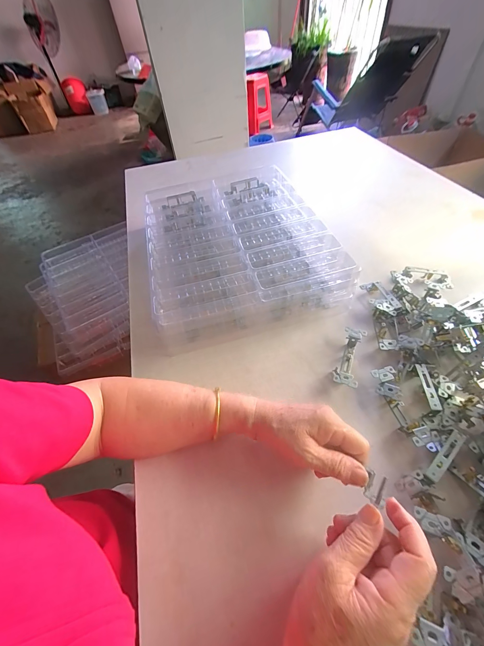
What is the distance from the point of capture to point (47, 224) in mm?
2176

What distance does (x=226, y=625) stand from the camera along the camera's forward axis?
25.9cm

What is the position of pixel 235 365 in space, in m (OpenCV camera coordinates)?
(-0.010, 0.070, 0.440)

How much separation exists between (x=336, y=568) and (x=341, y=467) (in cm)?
7.9

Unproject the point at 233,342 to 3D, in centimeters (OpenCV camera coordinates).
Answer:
(-1.5, 3.4, 46.9)

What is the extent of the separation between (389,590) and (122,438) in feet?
0.97

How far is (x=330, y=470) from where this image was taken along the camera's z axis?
0.27 meters

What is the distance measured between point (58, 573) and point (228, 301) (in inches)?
13.85

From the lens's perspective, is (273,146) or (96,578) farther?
(273,146)

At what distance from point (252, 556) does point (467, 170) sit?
2.20 meters

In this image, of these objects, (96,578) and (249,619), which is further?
(249,619)

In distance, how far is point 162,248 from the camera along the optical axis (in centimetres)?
55.6

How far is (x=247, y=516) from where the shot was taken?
1.025 ft

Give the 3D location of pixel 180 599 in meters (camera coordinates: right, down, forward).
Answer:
(-0.062, 0.282, 0.273)

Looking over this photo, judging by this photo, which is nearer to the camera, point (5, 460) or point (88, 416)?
point (5, 460)

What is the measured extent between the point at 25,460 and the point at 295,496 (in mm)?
283

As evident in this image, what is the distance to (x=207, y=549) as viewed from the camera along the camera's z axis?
29.7cm

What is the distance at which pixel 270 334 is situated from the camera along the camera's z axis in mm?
474

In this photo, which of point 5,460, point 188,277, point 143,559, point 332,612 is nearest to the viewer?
point 332,612

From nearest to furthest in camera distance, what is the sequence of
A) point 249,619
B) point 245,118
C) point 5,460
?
point 5,460, point 249,619, point 245,118

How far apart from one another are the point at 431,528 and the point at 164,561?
0.28 metres

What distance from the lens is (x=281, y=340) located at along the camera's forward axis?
1.521 feet

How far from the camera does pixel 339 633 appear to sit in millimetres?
192
